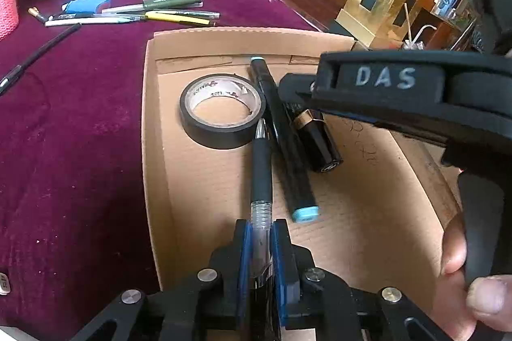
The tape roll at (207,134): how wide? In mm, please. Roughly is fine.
Approximately 56mm.
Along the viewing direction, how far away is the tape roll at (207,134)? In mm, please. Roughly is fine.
Approximately 153mm.
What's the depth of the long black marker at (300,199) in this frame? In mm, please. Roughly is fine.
Approximately 136mm.
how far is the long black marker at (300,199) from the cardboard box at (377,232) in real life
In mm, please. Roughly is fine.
Approximately 65mm.
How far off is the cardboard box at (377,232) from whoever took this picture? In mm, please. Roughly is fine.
Approximately 152mm.
